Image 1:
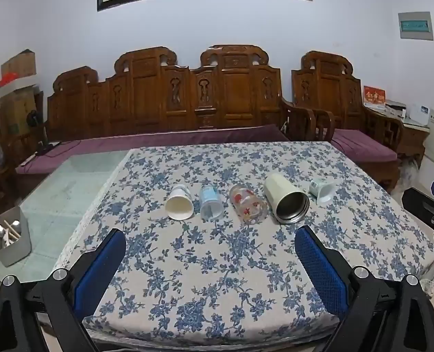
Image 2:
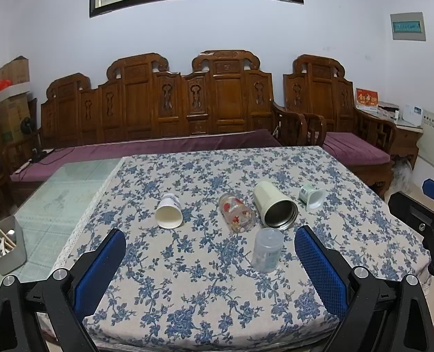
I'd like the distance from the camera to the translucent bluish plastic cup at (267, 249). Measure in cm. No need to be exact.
approx. 36 centimeters
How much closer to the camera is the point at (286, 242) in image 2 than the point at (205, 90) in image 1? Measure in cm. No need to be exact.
103 centimeters
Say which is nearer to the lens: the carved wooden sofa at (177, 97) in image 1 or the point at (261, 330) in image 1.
the point at (261, 330) in image 1
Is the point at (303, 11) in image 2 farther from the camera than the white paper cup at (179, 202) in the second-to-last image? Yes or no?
yes
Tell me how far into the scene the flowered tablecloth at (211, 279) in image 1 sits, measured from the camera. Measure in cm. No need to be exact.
approx. 37 centimeters
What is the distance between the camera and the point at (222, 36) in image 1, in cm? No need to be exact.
approx. 136 centimeters
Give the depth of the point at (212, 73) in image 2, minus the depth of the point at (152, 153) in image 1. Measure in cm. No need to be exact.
57 centimeters
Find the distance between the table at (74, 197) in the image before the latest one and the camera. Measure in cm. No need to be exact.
approx. 61 centimeters
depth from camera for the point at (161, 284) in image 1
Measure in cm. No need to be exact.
approx. 35 centimeters
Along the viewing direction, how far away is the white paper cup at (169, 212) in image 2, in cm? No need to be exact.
approx. 51 centimeters
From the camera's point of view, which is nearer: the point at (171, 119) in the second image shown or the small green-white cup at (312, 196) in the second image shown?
the small green-white cup at (312, 196) in the second image shown
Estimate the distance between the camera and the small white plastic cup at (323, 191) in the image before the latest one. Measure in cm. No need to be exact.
approx. 54 centimeters
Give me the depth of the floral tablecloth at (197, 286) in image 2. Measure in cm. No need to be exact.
approx. 37 centimeters
